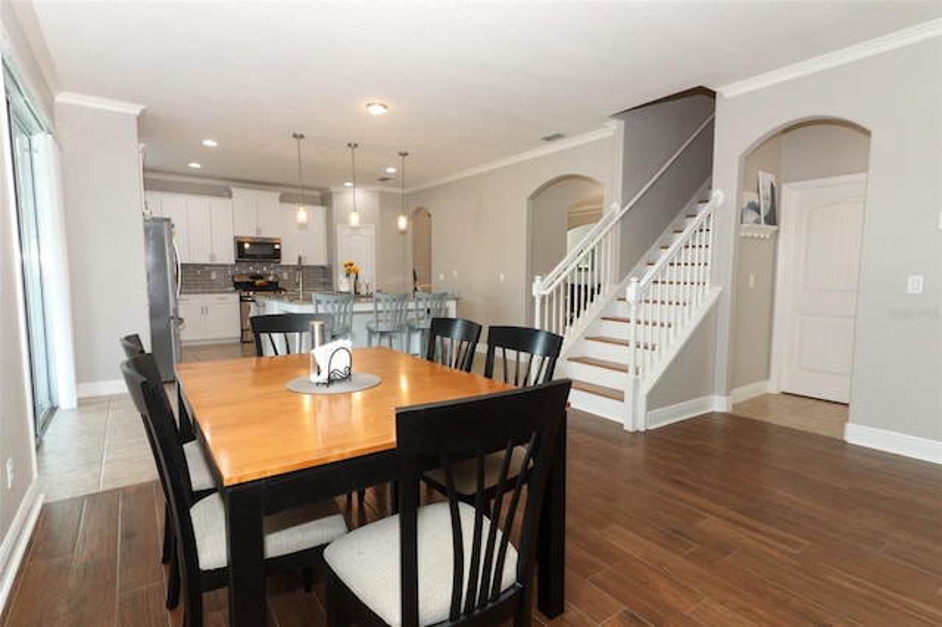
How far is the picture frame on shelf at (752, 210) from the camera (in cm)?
430.9
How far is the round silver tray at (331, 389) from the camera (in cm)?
188.4
